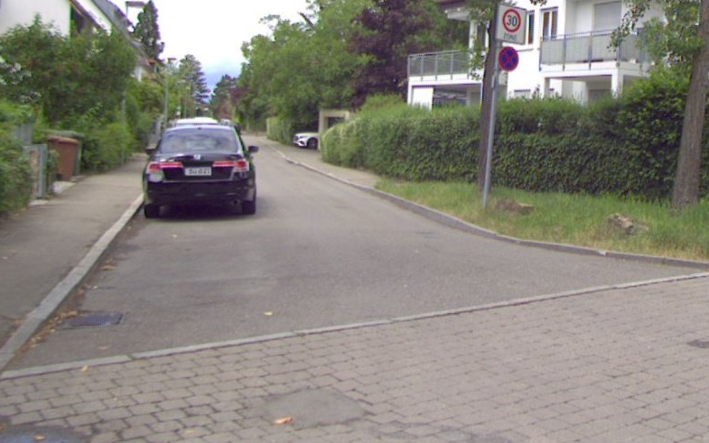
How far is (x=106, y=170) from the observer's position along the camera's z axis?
1003 inches

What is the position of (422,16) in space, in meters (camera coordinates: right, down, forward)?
(3.46, -9.95, 44.46)

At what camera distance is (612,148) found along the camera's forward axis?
1794 cm

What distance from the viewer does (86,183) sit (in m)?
20.1

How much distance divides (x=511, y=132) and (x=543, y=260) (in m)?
10.7

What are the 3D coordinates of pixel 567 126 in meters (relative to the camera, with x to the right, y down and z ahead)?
(4.68, -1.99, 19.18)

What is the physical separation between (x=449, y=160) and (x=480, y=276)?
1381 cm

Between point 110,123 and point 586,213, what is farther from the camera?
point 110,123

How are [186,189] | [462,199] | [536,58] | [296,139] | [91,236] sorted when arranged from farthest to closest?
[296,139] → [536,58] → [462,199] → [186,189] → [91,236]

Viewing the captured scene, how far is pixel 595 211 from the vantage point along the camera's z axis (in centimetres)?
1177

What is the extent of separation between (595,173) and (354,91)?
106ft

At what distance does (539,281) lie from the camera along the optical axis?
8708 millimetres

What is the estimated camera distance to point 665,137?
16699 millimetres

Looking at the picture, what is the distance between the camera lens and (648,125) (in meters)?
17.1

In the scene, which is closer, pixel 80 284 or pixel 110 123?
pixel 80 284

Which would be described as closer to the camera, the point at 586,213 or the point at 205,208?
the point at 586,213

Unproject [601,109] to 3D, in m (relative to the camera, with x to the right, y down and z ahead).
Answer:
(5.18, -2.24, 18.25)

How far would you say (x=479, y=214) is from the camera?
14.4m

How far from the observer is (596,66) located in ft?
86.9

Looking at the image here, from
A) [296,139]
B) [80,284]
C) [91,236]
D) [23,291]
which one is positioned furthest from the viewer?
[296,139]

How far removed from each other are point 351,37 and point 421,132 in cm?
2305

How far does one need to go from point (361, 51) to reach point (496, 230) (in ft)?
114

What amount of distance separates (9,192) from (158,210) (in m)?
2.57
